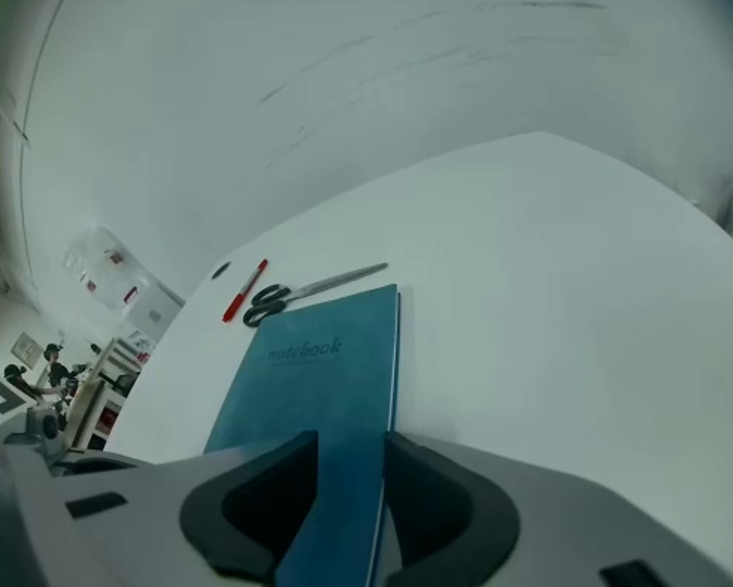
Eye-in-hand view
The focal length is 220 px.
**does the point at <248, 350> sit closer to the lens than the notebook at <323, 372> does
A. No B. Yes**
A. No

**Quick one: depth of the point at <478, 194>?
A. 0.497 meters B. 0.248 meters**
B. 0.248 meters

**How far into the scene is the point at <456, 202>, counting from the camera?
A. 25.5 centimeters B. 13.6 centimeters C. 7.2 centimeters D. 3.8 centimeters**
A. 25.5 centimeters

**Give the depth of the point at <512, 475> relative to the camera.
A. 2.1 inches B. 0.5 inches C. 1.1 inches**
A. 2.1 inches

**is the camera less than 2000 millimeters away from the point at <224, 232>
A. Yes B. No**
A. Yes

